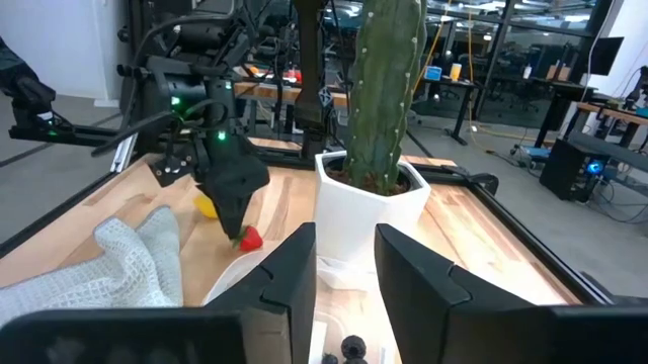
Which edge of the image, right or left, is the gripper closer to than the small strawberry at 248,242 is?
right
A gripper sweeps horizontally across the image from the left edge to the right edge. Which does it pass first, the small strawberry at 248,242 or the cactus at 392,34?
the small strawberry
